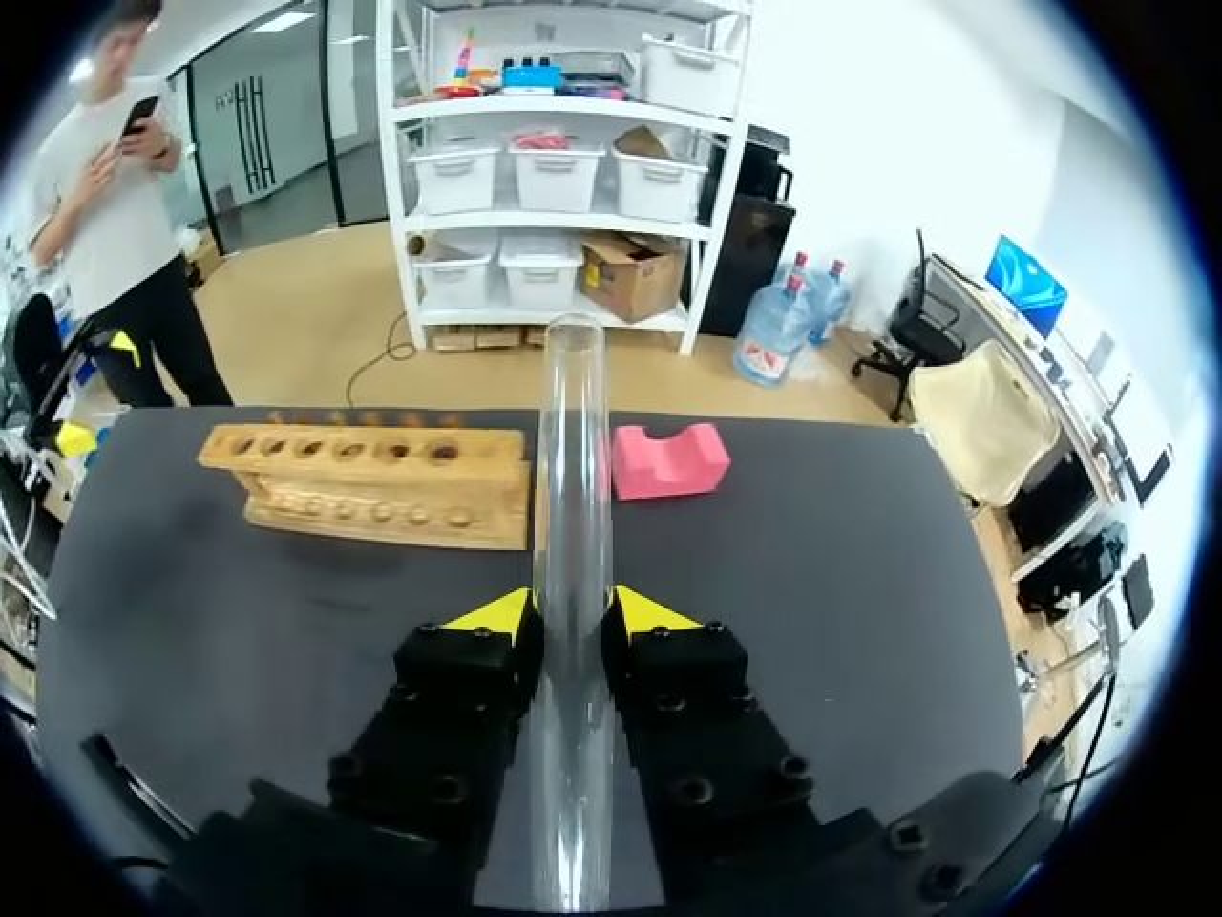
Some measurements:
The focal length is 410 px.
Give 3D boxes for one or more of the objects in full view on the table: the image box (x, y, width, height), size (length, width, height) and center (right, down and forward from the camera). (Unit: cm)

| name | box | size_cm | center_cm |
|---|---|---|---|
| pink foam block | [613, 422, 118, 79] | [8.5, 3.9, 4.2] | [4.1, 0.8, 30.7] |

